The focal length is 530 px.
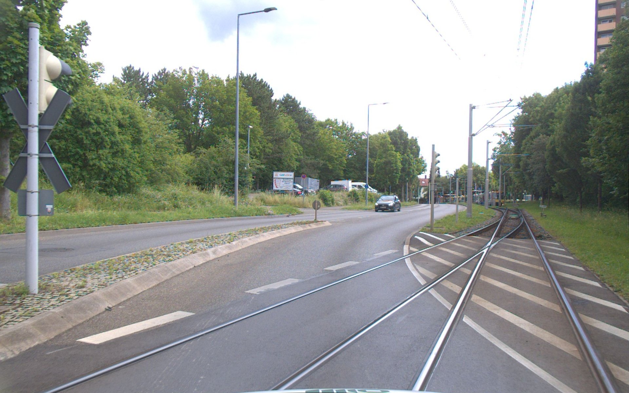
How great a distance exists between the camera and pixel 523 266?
38.9 feet

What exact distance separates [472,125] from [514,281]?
85.7ft

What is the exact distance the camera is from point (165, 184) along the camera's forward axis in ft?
105

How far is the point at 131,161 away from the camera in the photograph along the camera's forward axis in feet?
88.3

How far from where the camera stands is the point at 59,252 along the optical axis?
37.9ft

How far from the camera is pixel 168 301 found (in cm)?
706

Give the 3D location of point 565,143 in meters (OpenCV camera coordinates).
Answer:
(18.41, -3.53, 39.59)

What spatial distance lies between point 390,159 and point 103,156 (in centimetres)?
4112

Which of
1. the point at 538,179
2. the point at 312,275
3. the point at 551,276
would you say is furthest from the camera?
the point at 538,179

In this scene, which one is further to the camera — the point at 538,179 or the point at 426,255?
the point at 538,179

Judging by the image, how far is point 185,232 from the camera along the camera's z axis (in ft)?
59.4

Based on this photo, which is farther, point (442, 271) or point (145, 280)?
point (442, 271)

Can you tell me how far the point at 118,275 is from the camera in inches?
307

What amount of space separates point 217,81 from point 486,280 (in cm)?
5822

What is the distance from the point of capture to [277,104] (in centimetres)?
7605

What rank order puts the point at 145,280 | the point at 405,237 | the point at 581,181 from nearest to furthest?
the point at 145,280, the point at 405,237, the point at 581,181

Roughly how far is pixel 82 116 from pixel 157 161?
288 inches

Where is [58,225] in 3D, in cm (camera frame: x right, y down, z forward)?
(-763, 91, 1548)

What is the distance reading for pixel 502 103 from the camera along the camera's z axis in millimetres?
33494

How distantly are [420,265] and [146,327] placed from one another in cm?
723

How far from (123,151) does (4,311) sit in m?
21.9

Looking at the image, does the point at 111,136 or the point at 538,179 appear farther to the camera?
the point at 538,179

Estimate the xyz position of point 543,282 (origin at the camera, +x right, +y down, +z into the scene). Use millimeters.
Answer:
(4131, 1572, 9773)
